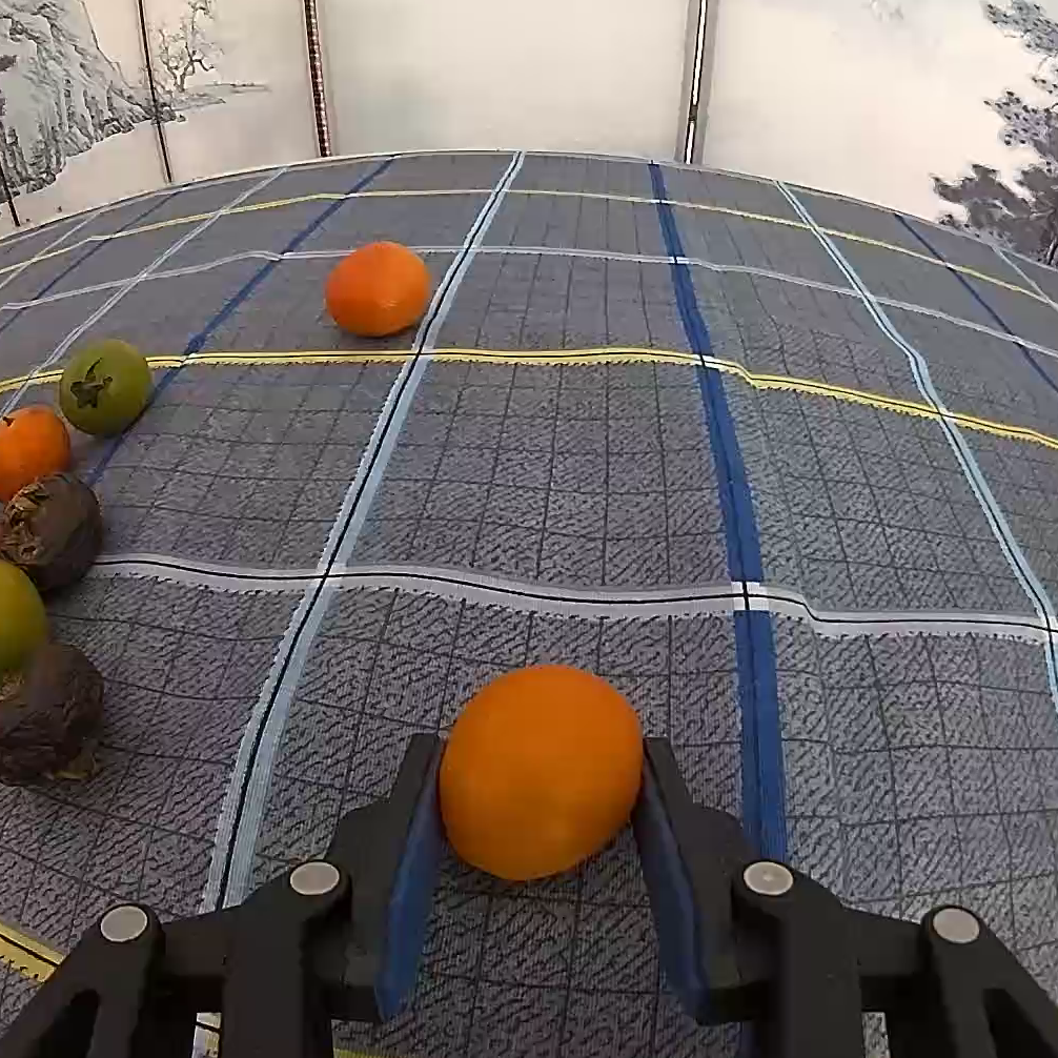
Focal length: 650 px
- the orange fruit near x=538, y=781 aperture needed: 3.3 centimeters.
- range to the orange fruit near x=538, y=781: 9.9 centimeters.
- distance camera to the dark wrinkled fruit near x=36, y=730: 10.3 centimeters.
